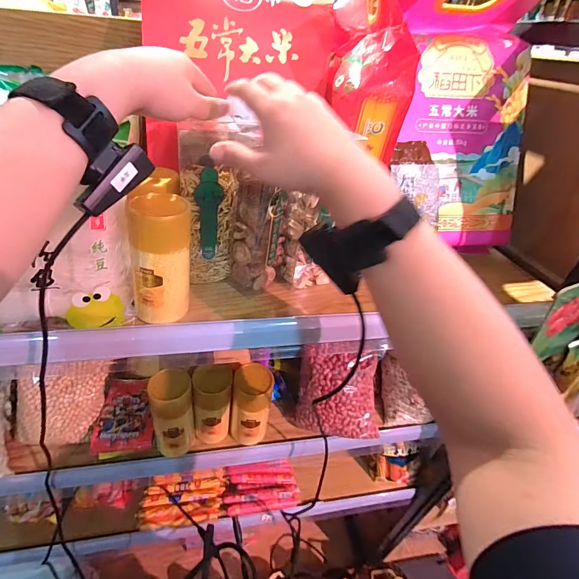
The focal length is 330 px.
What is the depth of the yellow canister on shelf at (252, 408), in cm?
55.3
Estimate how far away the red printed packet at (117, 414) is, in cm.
56.9
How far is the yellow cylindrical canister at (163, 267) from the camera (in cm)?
37.0
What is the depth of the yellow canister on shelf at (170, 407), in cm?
52.4
